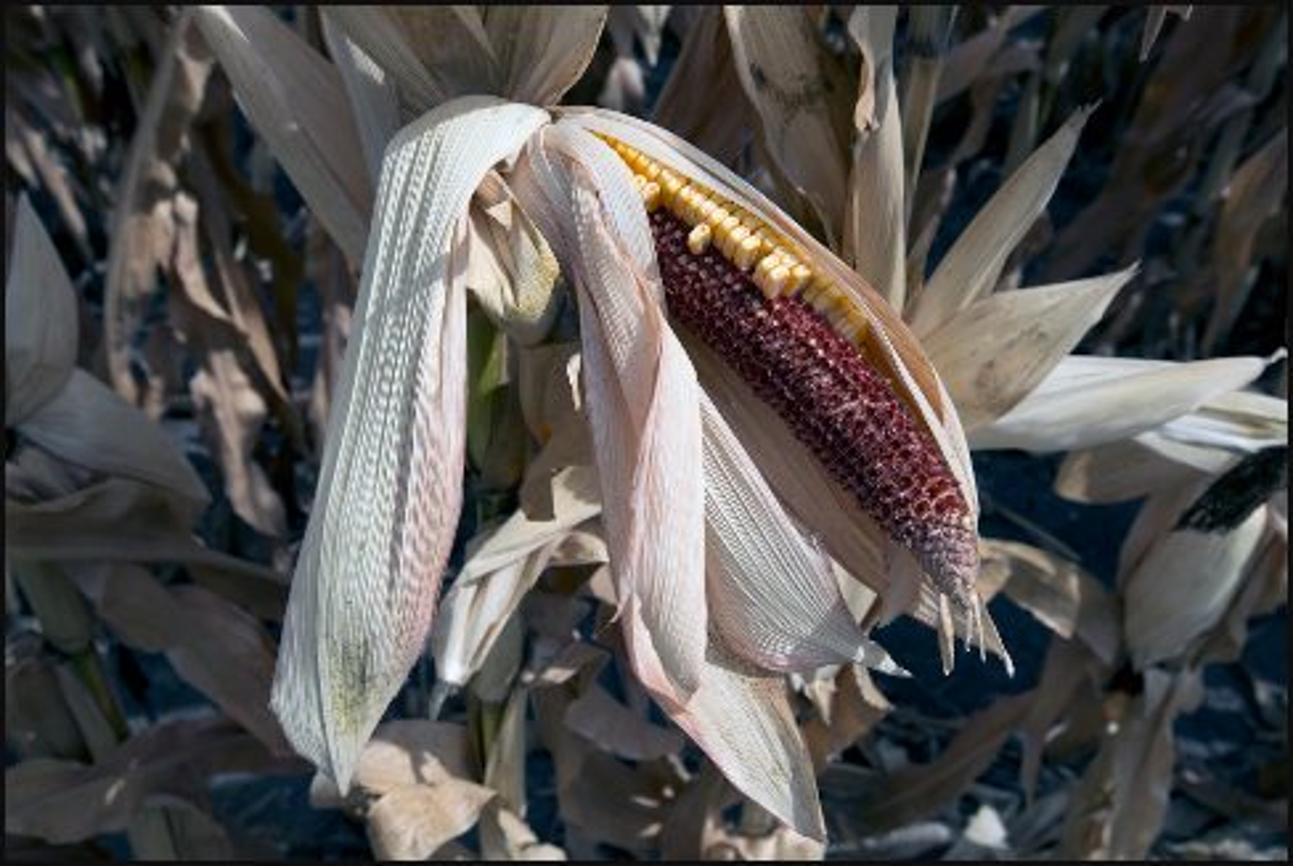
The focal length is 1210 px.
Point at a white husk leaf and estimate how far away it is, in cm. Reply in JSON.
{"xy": [1111, 401], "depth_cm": 46.3}
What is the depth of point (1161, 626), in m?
0.62
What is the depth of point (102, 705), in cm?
61.9
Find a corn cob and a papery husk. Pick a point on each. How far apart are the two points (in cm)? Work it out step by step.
Corn cob: at (806, 366), depth ~ 35.3 cm
Papery husk: at (390, 443), depth ~ 34.5 cm
Offset in the image plane ~ 12.2 cm
Depth offset = 35.3 - 34.5 = 0.8 cm
Total distance = sqrt(offset in the image plane**2 + depth offset**2) = sqrt(12.2**2 + 0.8**2) = 12.2 cm
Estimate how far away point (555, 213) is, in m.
0.36
